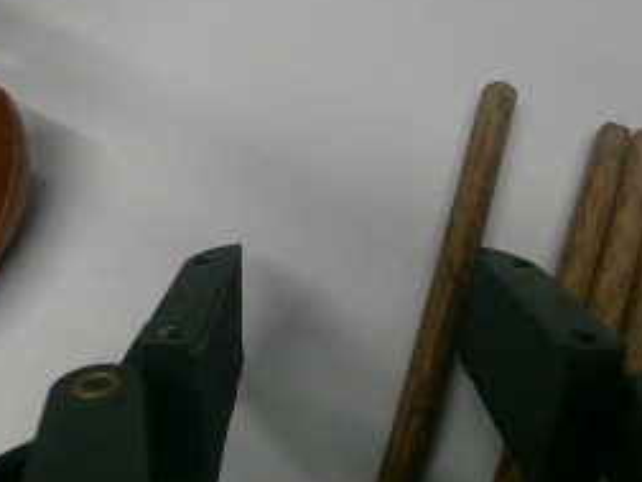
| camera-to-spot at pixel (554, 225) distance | 12.2 cm |
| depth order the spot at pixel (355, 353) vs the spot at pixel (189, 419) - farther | The spot at pixel (355, 353) |
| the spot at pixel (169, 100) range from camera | 13.8 cm |
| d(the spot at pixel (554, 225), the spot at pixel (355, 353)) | 5.2 cm |
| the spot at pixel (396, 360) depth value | 11.2 cm |
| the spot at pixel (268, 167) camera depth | 13.0 cm |
